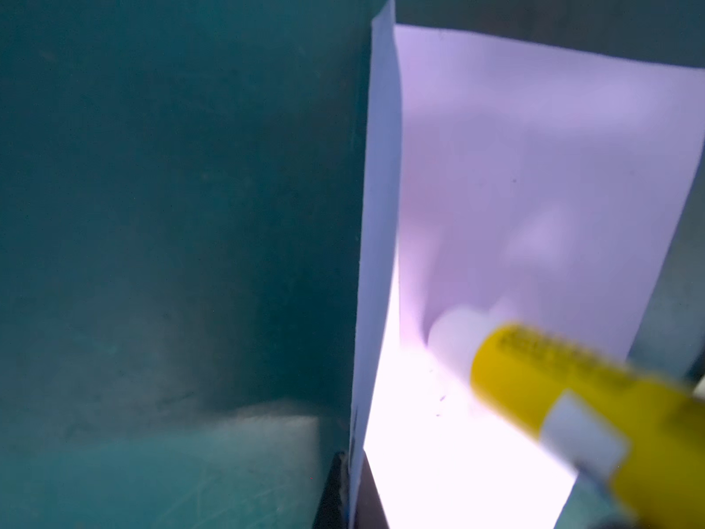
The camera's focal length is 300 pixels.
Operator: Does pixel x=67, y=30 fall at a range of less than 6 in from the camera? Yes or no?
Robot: Yes.
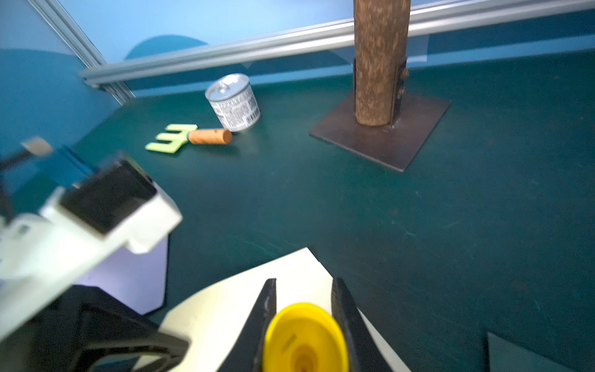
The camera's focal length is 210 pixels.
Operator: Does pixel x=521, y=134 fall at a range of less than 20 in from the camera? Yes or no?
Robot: Yes.
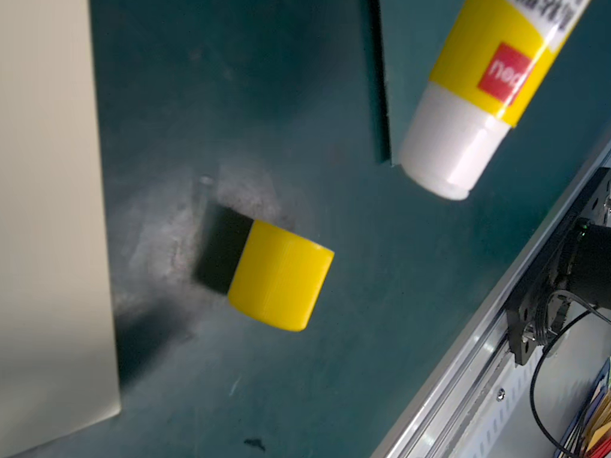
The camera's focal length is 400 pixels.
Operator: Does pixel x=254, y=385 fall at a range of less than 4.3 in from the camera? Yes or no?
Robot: No.
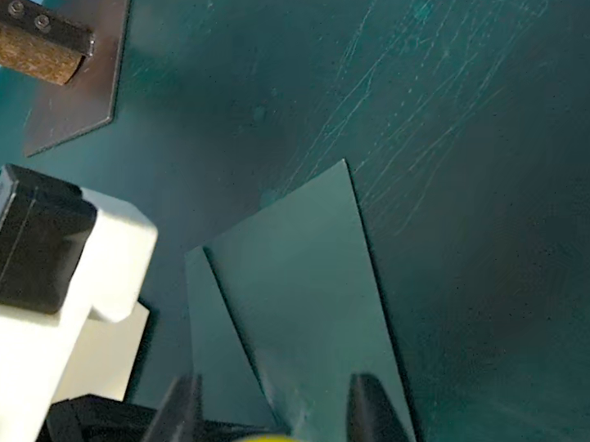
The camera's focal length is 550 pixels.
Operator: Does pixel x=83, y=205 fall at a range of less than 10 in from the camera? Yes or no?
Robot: Yes.
